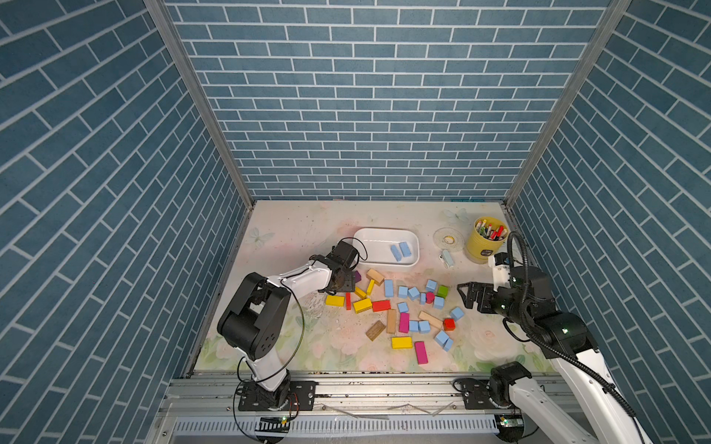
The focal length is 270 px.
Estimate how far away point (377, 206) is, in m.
1.23
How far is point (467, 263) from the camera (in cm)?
103.5
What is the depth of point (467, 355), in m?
0.83
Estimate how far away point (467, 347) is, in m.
0.84
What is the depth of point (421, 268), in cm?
101.3
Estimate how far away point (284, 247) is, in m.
1.08
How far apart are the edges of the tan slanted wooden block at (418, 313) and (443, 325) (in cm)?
8.5
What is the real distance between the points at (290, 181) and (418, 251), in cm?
62.4
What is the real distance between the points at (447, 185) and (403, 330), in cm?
66.3
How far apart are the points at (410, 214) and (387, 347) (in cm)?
57.1
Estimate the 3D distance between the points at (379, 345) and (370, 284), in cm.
19.9
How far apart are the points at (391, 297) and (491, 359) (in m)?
0.35
